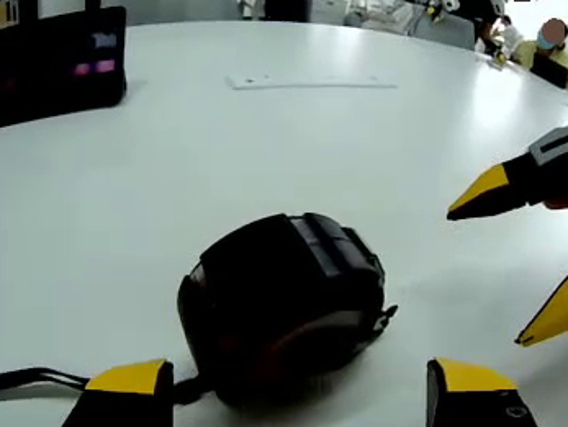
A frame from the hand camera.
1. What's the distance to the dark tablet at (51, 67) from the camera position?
352 millimetres.
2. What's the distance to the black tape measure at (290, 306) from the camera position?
110 millimetres.
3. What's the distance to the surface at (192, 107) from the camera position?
419 millimetres.
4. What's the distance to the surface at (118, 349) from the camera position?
169 millimetres.
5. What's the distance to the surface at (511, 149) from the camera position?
455 millimetres.
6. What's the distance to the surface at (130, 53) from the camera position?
621 millimetres.
